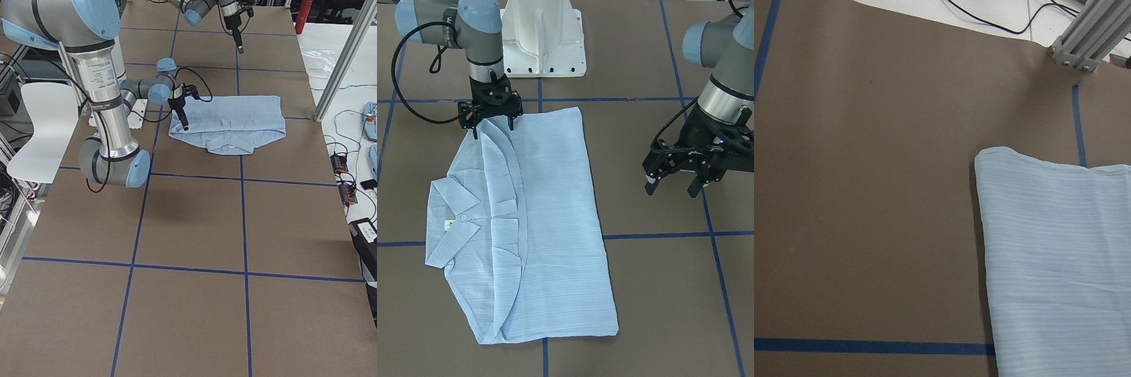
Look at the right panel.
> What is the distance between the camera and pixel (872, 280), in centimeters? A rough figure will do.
Around 34 cm.
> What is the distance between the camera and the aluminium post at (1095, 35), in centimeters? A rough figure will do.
Around 47 cm.
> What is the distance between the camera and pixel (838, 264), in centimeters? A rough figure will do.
Around 34 cm.
